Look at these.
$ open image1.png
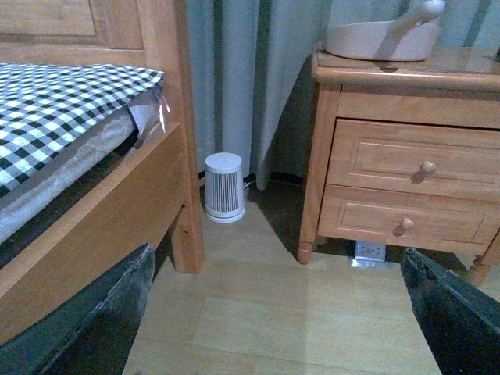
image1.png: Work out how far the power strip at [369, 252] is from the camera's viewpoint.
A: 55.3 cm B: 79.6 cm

B

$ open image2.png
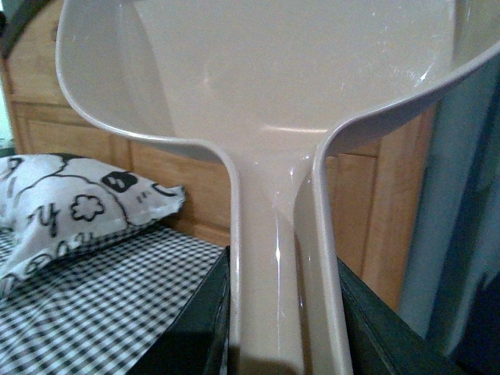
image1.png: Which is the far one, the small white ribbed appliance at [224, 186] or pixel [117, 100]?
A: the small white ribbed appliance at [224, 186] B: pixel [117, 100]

A

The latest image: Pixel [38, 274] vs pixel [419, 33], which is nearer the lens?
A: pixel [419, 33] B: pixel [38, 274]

A

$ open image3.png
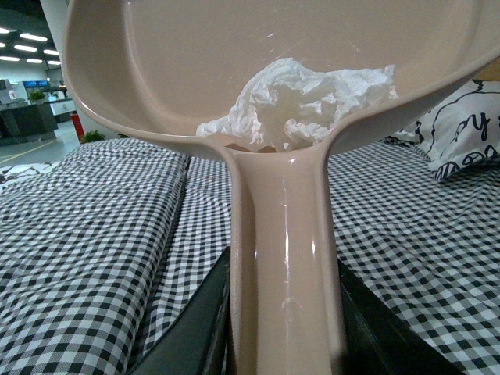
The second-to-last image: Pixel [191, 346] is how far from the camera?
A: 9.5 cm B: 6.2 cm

B

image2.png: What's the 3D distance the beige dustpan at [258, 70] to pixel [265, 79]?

0.8 cm

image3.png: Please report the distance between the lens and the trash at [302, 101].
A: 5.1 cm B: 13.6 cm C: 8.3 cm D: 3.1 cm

B

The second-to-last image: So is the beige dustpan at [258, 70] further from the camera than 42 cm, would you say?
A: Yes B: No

B

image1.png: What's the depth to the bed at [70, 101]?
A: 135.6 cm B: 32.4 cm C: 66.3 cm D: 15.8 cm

B

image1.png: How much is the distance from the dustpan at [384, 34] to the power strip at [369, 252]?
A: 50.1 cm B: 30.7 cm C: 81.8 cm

A

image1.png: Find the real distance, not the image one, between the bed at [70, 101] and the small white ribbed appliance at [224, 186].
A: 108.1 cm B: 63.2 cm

B

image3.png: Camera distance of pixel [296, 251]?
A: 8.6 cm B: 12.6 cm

A

